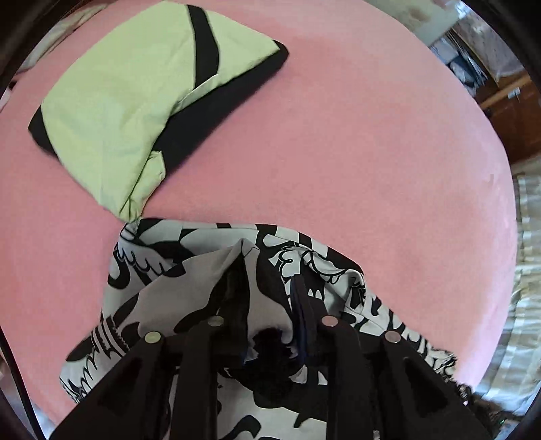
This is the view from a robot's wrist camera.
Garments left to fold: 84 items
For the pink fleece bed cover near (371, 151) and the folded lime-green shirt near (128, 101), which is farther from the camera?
The pink fleece bed cover is further away.
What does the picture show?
A black gripper holds a black-and-white patterned cloth over a pink surface, with a folded pale green and black cloth lying nearby.
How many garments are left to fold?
84 items
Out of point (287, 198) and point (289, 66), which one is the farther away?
point (289, 66)
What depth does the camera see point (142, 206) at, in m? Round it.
It's 0.17 m away.
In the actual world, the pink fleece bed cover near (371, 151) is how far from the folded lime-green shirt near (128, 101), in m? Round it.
Looks like 0.31 m.
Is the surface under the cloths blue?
No, it's pink.
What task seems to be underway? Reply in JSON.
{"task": "folding or handling a patterned cloth"}
